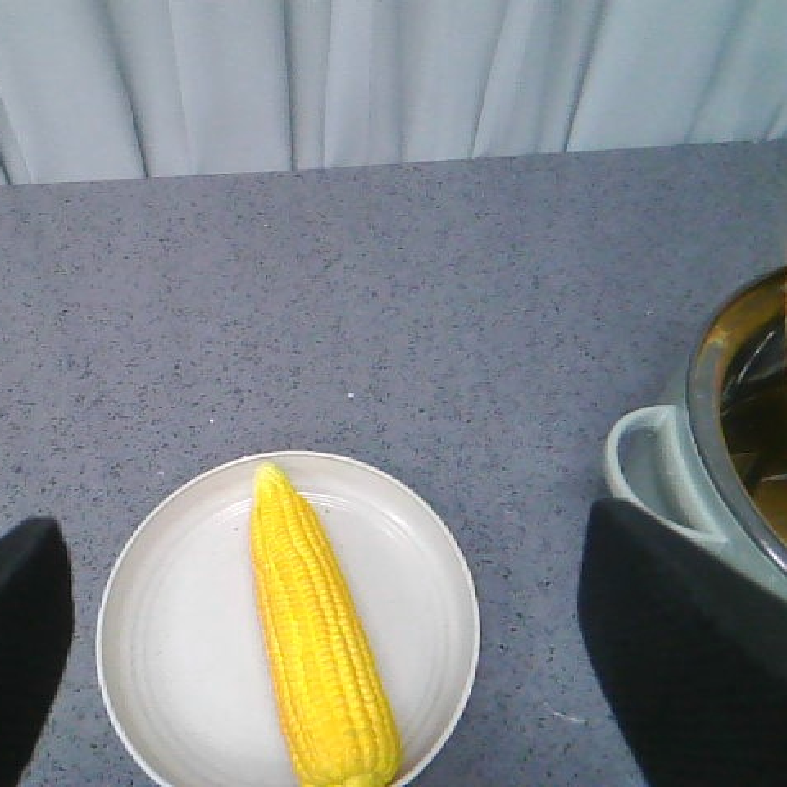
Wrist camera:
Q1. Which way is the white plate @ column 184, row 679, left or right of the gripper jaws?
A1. Left.

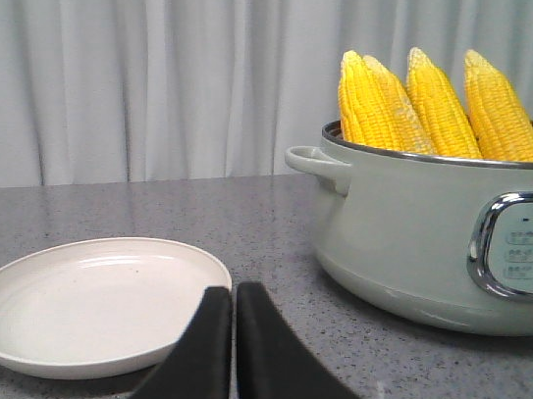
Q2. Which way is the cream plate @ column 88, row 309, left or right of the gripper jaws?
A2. Left.

